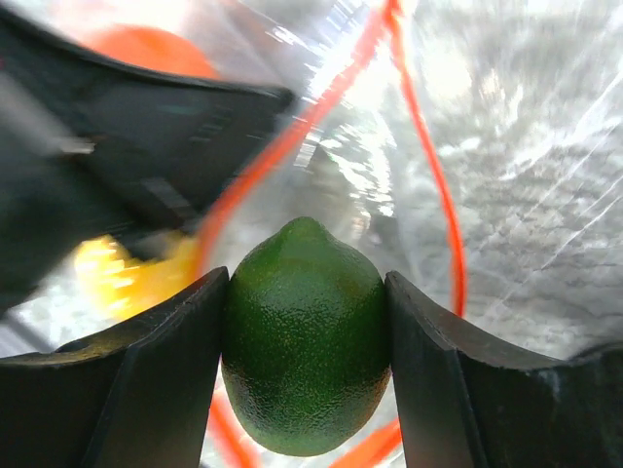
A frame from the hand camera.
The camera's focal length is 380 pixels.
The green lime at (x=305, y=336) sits 11.5 cm from the camera.
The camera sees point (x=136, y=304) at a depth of 21.7 cm.
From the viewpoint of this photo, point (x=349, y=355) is 11.7 cm away.
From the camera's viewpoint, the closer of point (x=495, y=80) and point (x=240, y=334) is point (x=240, y=334).
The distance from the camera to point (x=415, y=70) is 17.1 cm.
